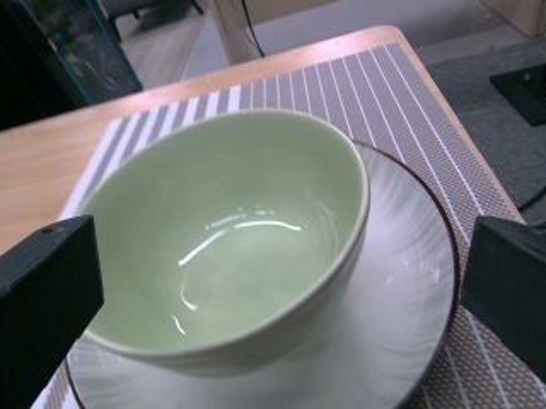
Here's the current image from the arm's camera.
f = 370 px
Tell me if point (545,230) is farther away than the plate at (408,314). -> Yes.
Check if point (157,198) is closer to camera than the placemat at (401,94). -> Yes.
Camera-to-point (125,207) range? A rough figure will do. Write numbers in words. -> Eighteen centimetres.
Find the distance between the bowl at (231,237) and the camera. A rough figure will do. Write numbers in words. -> Twenty-one centimetres.
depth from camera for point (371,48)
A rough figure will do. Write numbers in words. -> Thirty-five centimetres.
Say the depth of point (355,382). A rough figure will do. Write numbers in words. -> Fourteen centimetres.
